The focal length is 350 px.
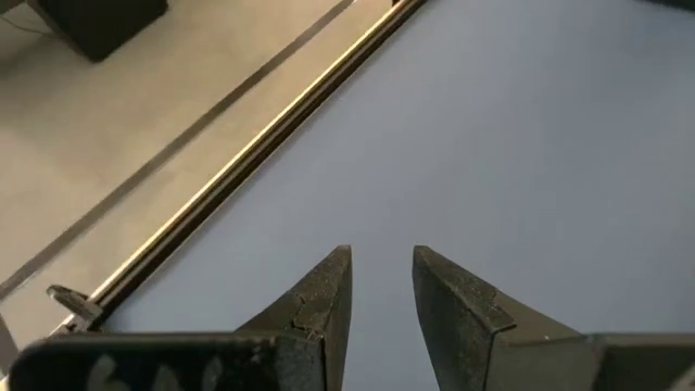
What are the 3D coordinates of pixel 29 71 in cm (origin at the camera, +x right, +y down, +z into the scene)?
(-200.9, -79.7, 218.1)

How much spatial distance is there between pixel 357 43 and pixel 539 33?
0.28 metres

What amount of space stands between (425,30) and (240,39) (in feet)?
5.95

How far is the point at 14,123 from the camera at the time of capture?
1.97 meters

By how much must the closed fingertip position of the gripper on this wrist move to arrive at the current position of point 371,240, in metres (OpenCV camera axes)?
(0.015, 0.030, 0.304)

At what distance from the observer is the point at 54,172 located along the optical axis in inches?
68.80

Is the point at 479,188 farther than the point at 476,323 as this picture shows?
Yes

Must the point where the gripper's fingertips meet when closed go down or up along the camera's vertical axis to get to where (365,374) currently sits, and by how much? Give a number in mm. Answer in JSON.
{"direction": "down", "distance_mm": 155}

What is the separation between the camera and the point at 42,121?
76.44 inches

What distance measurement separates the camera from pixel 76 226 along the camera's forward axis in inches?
61.73

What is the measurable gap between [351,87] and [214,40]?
75.85 inches

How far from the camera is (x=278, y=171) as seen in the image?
48.1cm

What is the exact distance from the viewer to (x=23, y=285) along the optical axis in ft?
4.79

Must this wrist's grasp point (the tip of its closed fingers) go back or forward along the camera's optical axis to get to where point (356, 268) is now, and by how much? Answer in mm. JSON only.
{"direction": "forward", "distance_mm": 290}

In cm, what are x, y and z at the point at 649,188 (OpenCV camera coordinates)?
(34.2, -1.1, 39.8)

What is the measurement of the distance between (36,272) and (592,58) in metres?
2.02

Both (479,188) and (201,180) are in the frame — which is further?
(201,180)

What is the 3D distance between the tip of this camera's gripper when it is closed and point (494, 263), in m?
0.31

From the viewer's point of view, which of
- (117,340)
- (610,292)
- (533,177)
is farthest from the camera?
(533,177)

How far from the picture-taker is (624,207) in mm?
390

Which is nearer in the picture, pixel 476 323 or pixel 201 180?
pixel 476 323

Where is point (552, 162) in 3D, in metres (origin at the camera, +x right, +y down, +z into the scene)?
(0.248, -0.044, 0.430)

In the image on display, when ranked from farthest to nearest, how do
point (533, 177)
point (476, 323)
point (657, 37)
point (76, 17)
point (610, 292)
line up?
point (76, 17)
point (657, 37)
point (533, 177)
point (610, 292)
point (476, 323)

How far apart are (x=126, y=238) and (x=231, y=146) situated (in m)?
0.61

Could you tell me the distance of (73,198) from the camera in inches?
65.00

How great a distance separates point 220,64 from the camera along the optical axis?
1.99 m

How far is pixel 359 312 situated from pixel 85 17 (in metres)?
2.45
